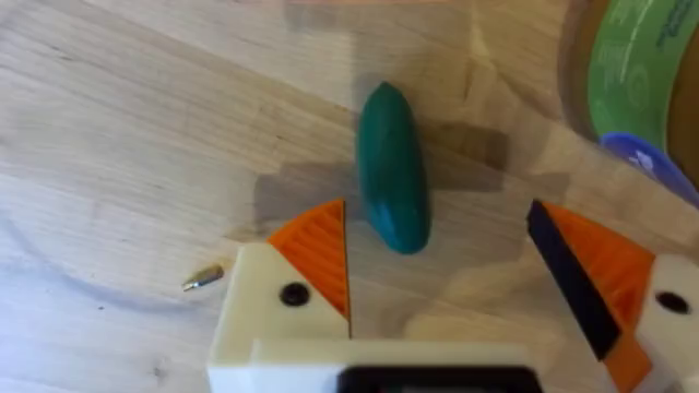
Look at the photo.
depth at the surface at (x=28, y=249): 21.5 cm
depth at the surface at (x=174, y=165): 20.6 cm
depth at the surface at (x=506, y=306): 26.7 cm
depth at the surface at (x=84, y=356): 24.6 cm
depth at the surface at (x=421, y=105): 20.8 cm
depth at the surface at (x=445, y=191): 22.8 cm
